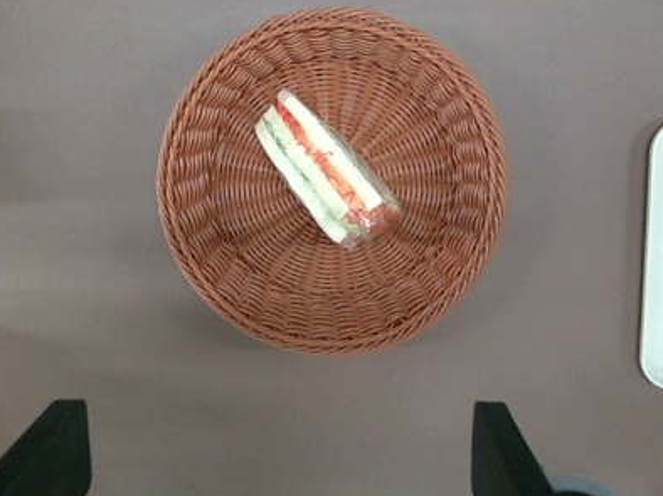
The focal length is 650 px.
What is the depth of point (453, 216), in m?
0.589
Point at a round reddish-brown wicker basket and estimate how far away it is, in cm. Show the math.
Location: (216, 278)
Opposite edges: (157, 180), (507, 180)
Apparent size = 507 - 157 = 350 px
Physical size ≈ 29.2 cm
Depth = focal length · physical size / apparent size = 650 · 29.2 / 350 = 54.2 cm
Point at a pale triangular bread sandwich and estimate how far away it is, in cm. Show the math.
Location: (327, 170)
Opposite edges: (297, 192), (349, 144)
Apparent size = √((349 - 297)² + (192 - 144)²) = 71 px
Physical size ≈ 5.5 cm
Depth = focal length · physical size / apparent size = 650 · 5.5 / 71 = 50.4 cm
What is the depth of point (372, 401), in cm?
63.8
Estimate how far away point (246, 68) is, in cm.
55.0
